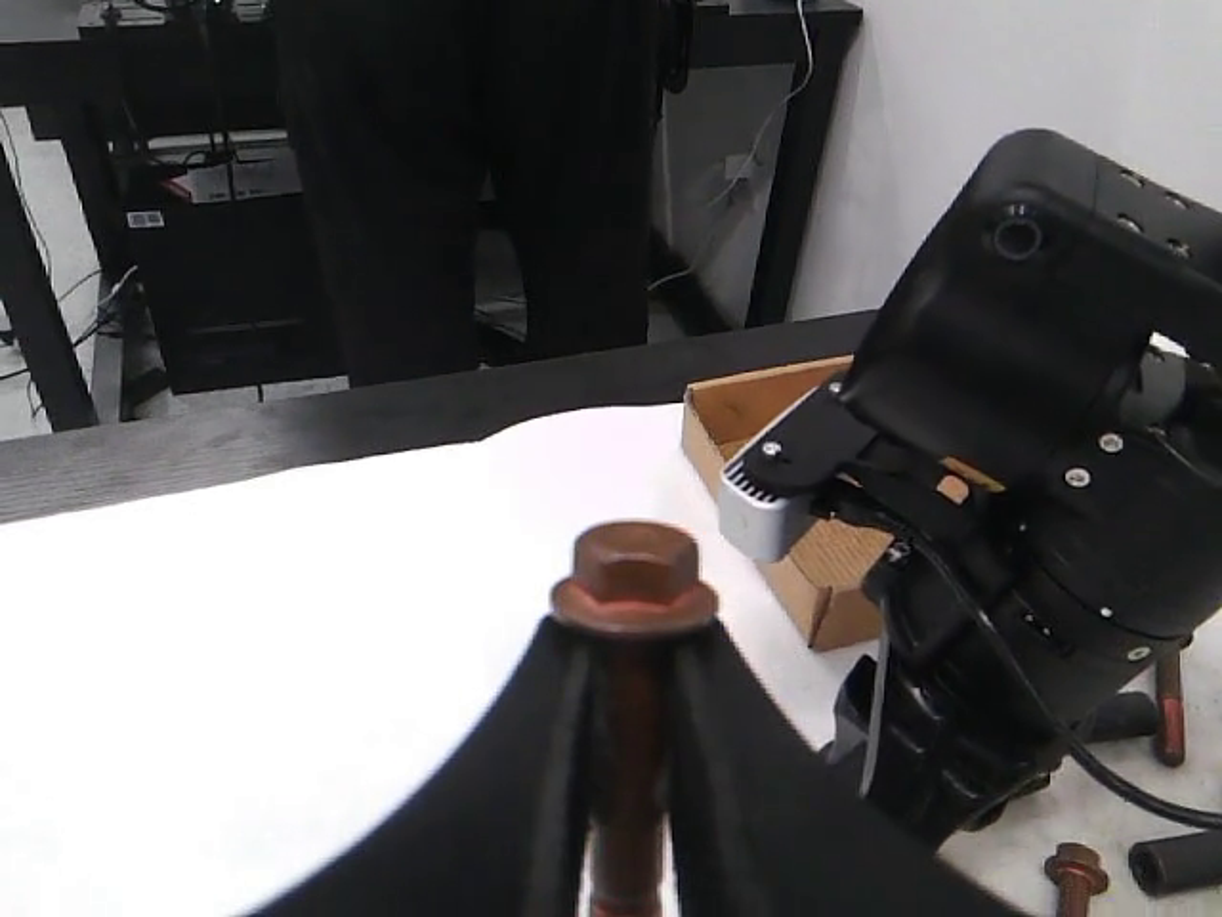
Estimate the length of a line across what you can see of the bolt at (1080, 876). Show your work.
Physical size ≈ 1.6 cm
Opposite edges: (1057, 884), (1102, 870)
Size in pixels = √((1102 - 1057)² + (884 - 870)²) = 47 px
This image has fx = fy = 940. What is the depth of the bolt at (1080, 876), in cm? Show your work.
Depth = focal length × physical size / size in pixels = 940 × 1.6 / 47 = 32.0 cm
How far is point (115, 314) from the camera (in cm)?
179.6
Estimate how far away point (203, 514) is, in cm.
46.6
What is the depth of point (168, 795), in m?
0.346
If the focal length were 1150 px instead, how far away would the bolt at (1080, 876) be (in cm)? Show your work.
Depth = focal length × physical size / size in pixels = 1150 × 1.6 / 47 = 39.1 cm
